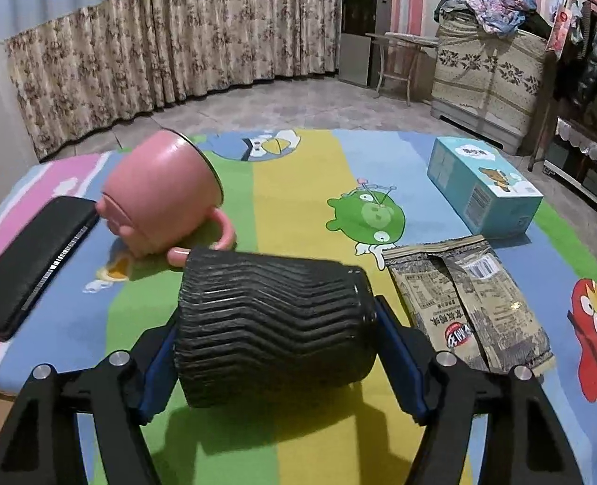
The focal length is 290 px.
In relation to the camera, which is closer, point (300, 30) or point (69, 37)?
point (69, 37)

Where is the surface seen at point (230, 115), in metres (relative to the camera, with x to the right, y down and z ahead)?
(-0.436, -0.823, 1.721)

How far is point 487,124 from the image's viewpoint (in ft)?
5.129

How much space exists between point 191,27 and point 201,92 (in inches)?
21.81

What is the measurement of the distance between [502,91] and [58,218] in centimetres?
216.3

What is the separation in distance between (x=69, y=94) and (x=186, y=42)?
943 mm

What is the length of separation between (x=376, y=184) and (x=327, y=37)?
2.797 m

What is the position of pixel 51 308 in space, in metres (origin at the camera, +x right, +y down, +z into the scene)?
(-0.175, 0.051, 0.148)

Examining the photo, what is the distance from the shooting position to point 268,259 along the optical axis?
0.109 meters

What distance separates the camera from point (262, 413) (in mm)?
124

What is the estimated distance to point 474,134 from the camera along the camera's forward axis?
1702 millimetres

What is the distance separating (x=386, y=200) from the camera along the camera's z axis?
0.246 metres

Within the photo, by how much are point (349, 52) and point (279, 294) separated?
113.46 inches

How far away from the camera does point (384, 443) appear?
4.41 inches

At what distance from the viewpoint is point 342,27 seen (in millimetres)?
2187

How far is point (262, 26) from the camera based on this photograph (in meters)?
1.932

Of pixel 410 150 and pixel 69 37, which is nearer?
pixel 410 150

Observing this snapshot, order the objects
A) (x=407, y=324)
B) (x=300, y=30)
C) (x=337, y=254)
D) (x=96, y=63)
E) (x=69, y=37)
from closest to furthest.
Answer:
(x=407, y=324), (x=337, y=254), (x=69, y=37), (x=96, y=63), (x=300, y=30)

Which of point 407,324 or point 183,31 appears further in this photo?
point 183,31

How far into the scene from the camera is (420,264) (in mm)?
189

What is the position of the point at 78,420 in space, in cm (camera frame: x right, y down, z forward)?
(-11.7, 10.1, 10.1)

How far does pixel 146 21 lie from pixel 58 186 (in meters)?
1.922

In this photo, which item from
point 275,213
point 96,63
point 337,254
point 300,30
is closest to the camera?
point 337,254
